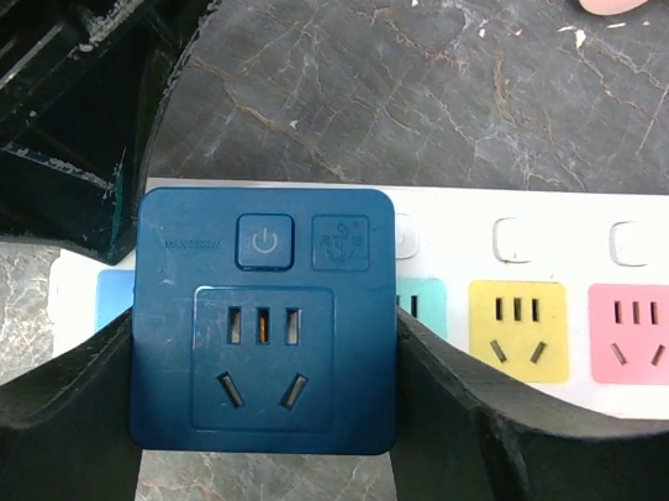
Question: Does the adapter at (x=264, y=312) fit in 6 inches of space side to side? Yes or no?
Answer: Yes

